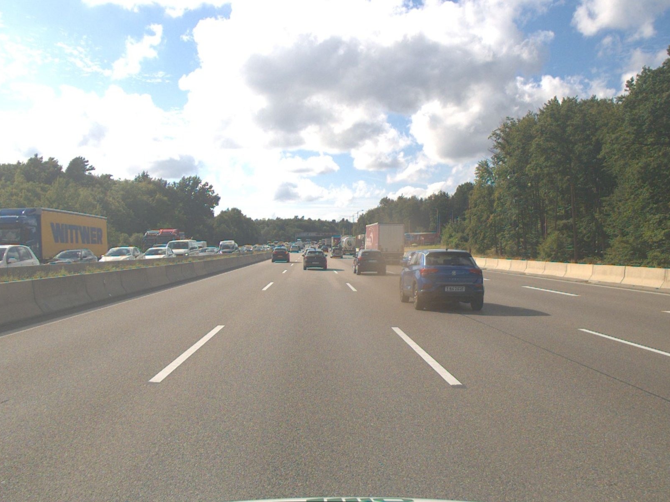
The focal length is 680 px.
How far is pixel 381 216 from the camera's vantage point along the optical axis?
6422cm

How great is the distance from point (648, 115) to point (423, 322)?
48.3 meters

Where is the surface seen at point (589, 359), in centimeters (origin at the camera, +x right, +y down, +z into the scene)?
(360, 146, 964)

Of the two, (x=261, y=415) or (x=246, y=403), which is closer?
(x=261, y=415)

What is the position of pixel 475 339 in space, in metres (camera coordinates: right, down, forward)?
(2.39, 1.44, 11.58)

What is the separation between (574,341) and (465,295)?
4.54 meters

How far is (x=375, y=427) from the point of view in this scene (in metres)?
5.86

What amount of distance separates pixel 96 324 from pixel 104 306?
449 centimetres

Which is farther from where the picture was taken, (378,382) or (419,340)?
(419,340)

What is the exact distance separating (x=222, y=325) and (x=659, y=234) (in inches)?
2598

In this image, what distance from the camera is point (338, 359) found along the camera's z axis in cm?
950

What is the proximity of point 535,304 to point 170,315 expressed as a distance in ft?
33.4

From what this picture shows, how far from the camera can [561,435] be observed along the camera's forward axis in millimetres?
5659

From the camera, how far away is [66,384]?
7.65 m

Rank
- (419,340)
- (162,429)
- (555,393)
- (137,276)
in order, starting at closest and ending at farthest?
(162,429)
(555,393)
(419,340)
(137,276)

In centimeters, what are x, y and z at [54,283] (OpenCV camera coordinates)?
(-680, 74, 1630)

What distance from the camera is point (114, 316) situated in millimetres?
15442

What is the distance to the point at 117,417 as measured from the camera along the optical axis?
20.1 ft

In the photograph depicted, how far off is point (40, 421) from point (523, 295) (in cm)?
1944

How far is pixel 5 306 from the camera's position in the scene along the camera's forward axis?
44.3ft

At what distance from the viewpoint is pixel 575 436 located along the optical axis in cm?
551

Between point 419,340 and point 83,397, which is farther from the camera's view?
point 419,340

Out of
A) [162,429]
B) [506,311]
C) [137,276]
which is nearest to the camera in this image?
[162,429]
